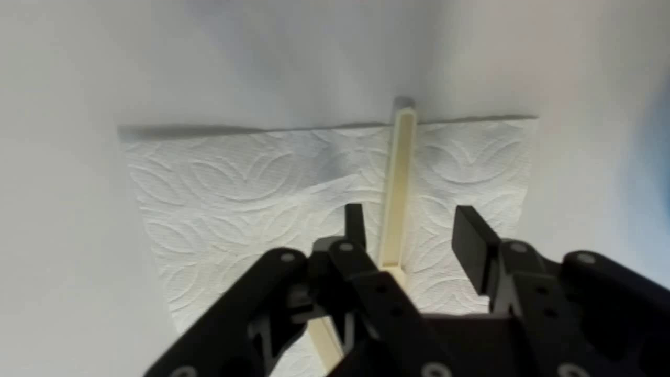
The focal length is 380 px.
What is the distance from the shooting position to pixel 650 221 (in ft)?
0.658

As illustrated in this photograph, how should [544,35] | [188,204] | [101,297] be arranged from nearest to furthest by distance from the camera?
[544,35] → [188,204] → [101,297]

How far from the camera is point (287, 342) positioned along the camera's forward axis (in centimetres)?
11.5

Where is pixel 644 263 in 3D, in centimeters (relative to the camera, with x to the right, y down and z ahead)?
(17.0, 4.1, 21.4)

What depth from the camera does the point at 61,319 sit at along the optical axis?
0.674ft

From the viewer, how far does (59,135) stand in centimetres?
15.9

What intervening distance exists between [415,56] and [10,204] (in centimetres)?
18.9

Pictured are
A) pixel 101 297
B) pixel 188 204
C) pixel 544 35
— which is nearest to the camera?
pixel 544 35

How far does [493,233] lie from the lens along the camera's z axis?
13.9cm

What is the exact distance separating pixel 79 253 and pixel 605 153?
0.838 ft

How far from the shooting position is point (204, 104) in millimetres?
157

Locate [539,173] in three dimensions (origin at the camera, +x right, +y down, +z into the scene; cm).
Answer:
(9.6, -0.8, 18.2)

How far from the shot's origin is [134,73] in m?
0.149

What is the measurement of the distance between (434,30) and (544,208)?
10.6 centimetres

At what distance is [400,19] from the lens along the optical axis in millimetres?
147

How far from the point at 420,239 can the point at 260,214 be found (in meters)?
0.081

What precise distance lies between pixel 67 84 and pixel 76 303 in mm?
118

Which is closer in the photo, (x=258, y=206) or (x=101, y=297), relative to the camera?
(x=258, y=206)

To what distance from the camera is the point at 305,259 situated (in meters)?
0.119

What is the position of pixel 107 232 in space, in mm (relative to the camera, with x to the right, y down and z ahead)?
(-109, 20, 182)

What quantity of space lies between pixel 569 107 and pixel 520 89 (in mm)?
25

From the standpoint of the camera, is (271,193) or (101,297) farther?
(101,297)
